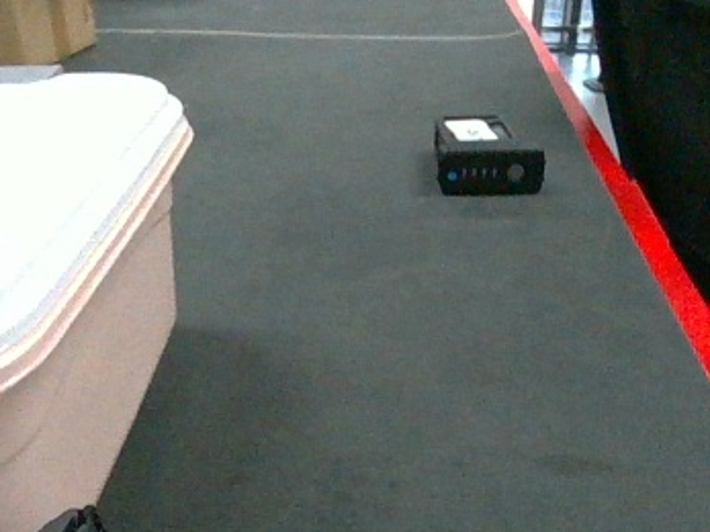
Question: What is the distance between the camera and the spot at pixel 434,361? Report lengths in centimetres. Just the number.
Answer: 53

Question: Work out how far the spot at pixel 440,305 is from the camera's viewpoint. Report lengths in centimetres. Just the number.
Answer: 61

Question: What depth would a depth sensor at the camera report for the spot at pixel 121,228? Report lengths in centimetres. Just the number.
Answer: 37

Question: How far apart are the spot at pixel 160,281 and the spot at pixel 440,305 in real space, point to point? Report lengths in centimetres. Just the number.
Answer: 21

Question: Find the depth of the spot at pixel 226,359. Report lengths in centimetres. Just the number.
Answer: 54

Question: Could you estimate how far the spot at pixel 359,164 is from the camera? Report lengths in centimetres. Just the number.
Answer: 89

Question: Distance of the spot at pixel 557,414 from the lens? Report lengths in centimetres. Just the number.
Answer: 48

Question: Estimate how far the spot at pixel 226,359 lies from the spot at pixel 434,361 in the physical scene. Report lengths in centimetres. Just the number.
Answer: 14

